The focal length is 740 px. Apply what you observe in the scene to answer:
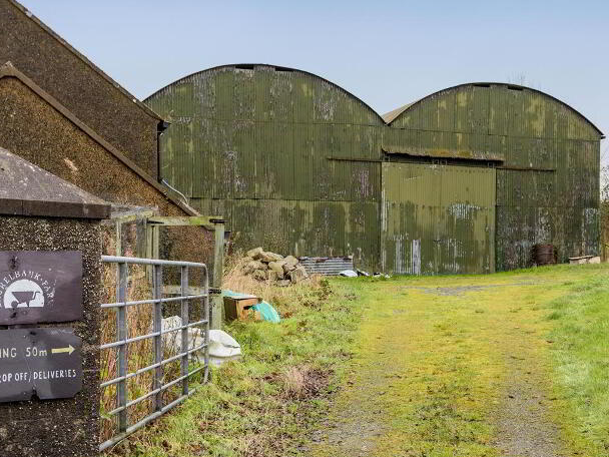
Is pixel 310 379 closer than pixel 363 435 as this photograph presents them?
No

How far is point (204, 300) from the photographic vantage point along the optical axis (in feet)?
30.5

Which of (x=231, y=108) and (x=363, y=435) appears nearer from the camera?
(x=363, y=435)

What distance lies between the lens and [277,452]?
6.42 m

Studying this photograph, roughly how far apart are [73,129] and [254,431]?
586 cm

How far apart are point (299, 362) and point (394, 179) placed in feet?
52.3

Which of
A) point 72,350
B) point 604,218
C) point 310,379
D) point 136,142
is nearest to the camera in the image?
point 72,350

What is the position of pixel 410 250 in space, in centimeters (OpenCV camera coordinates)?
(362, 74, 2517)

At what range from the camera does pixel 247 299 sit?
1246 cm

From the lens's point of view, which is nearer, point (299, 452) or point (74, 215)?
point (74, 215)

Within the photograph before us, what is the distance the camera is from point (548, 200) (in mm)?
26665

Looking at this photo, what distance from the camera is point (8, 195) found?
4223mm

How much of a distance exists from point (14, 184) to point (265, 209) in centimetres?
1973

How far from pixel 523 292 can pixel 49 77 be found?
11.7 metres

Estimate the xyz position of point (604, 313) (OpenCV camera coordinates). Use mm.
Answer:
(5041, 1425, 12172)

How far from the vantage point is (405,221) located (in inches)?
993

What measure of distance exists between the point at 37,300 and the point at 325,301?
12041 millimetres

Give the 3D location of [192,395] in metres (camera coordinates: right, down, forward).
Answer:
(-1.16, 1.74, 7.83)

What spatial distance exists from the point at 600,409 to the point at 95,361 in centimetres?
500

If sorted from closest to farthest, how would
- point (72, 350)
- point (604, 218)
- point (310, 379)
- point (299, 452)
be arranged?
1. point (72, 350)
2. point (299, 452)
3. point (310, 379)
4. point (604, 218)

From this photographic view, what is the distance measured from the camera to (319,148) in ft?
80.3

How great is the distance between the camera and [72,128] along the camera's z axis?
1085 centimetres

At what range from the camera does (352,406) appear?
7929 mm
